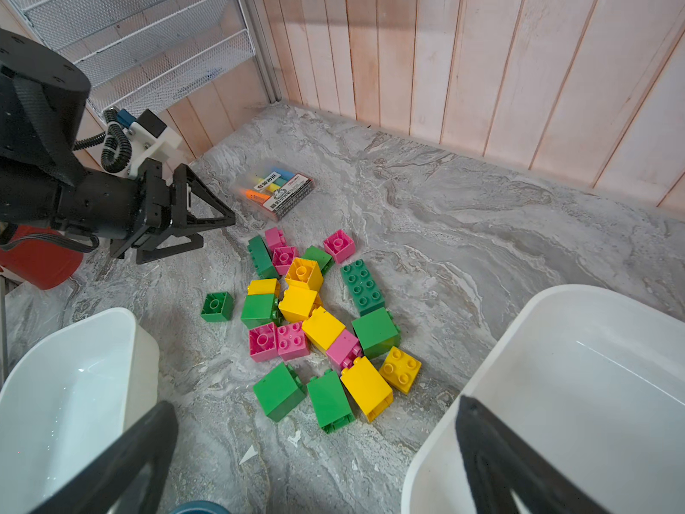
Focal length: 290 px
what is distance of the red pencil cup at pixel (28,262) to the camera
I need it in cm.
Around 43cm.
Quick one: depth of pixel (92,303)? I need it in cm.
Somewhere near 43cm.
Estimate how far from the lens pixel (369,141) is. I need it in cm.
Close to 55cm.
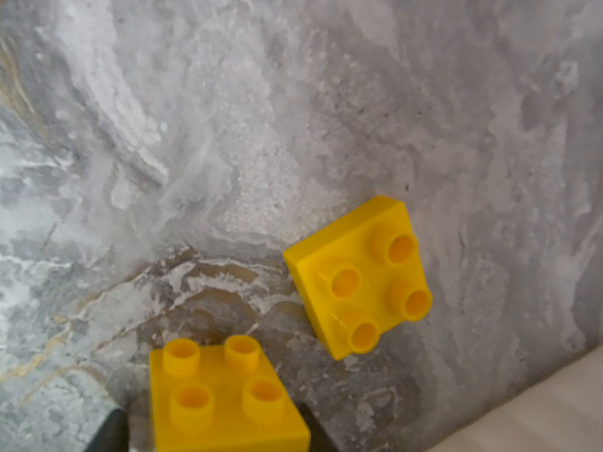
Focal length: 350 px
what is distance of pixel (235,127) to the camera
I need it in cm.
Around 8cm.
Quick one: depth of the yellow lego at pixel (224,440)? I need it in cm.
Somewhere near 7cm.
Estimate how far from the lens pixel (238,444) is. I need it in cm.
Close to 7cm.
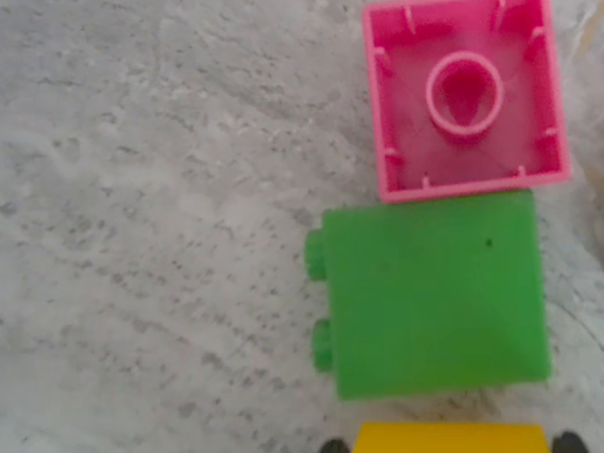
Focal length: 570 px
what is distance of pixel (534,168) to the camera
I need it in cm.
Around 10cm.
Quick one: depth of pixel (157,328)? I need it in cm.
Somewhere near 13cm.
Estimate how far from the lens pixel (236,432) is. I need it in cm.
Close to 13cm.
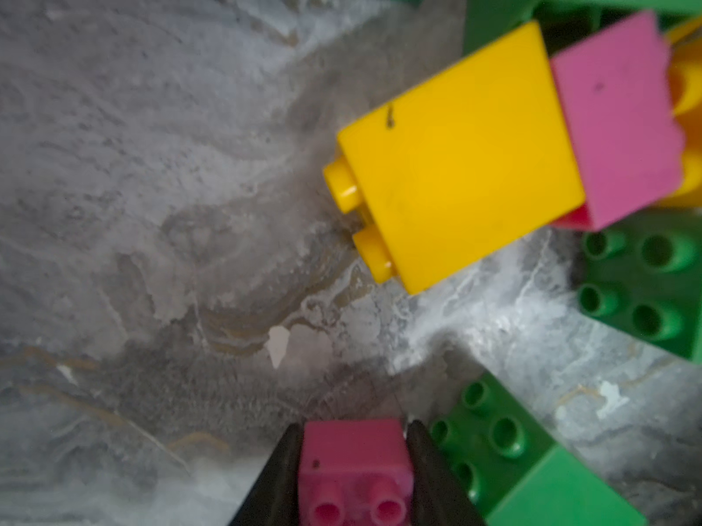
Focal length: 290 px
what is distance of the single brick at pixel (352,469) to the camera
I need it in cm.
Around 7cm.
Quick one: depth of pixel (531,485)? I need it in cm.
Somewhere near 7cm.
Estimate how far from the lens pixel (42,111) is. I need it in cm.
Close to 8cm.
